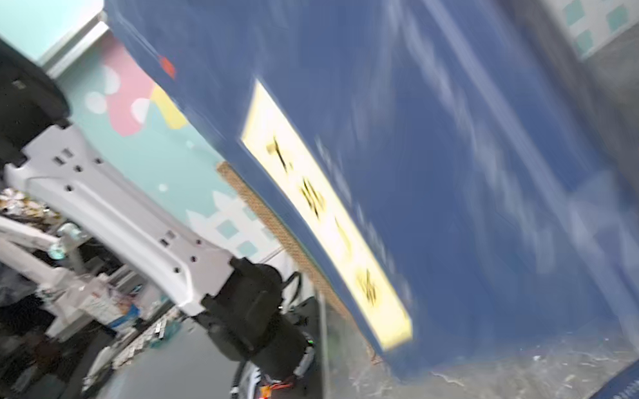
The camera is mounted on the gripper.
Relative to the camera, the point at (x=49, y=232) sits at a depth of 1.247 m.
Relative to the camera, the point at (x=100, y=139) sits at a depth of 0.738 m.
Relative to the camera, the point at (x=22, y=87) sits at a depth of 0.401 m.
